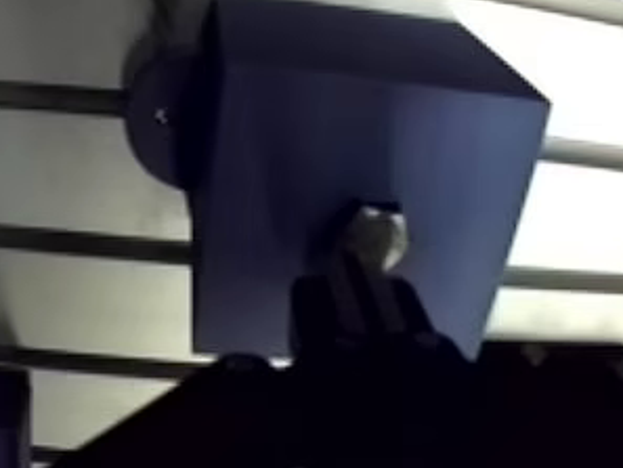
measured depth of the point at 267,108	16.7cm
distance between the point at 387,328 and the blue block seen at 412,120	4.9cm
the blue block seen at 412,120 camera depth	17.3cm
depth of the point at 387,328	14.8cm
